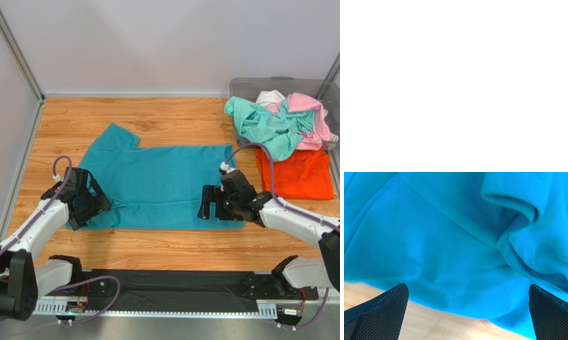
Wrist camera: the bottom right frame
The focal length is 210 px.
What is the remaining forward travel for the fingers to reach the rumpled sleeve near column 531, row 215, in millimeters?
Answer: 33
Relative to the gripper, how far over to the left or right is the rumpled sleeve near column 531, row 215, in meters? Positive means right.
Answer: +0.042
